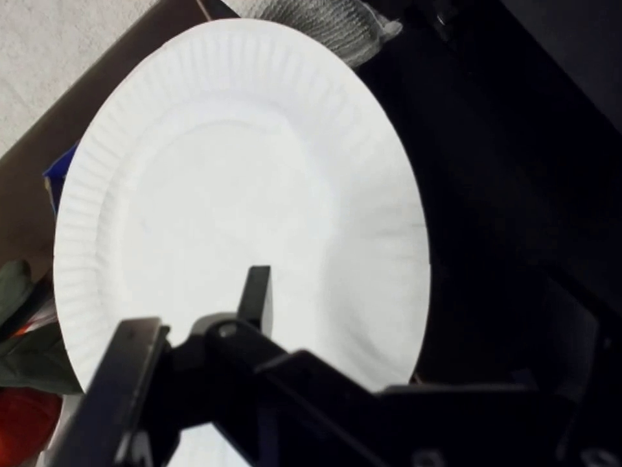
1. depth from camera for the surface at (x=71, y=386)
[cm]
about 35.9 centimetres
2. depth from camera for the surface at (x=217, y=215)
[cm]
about 25.0 centimetres
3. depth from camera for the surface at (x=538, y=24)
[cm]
about 34.8 centimetres
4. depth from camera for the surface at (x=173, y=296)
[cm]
about 26.0 centimetres
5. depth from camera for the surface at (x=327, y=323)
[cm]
about 21.9 centimetres
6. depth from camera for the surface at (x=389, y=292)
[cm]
about 19.6 centimetres
